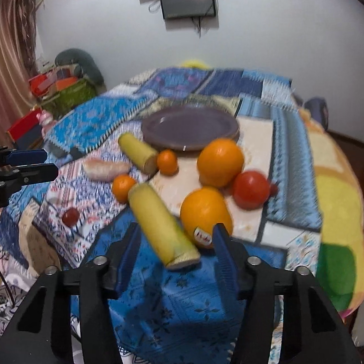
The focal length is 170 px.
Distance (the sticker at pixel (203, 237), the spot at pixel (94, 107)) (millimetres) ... 475
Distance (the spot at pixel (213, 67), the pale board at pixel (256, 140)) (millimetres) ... 1207
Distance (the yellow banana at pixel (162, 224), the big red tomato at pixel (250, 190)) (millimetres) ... 108
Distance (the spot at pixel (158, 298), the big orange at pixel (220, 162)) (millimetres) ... 162
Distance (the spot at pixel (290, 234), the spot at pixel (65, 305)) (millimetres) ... 221
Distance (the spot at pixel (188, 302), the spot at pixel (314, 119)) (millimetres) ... 1479
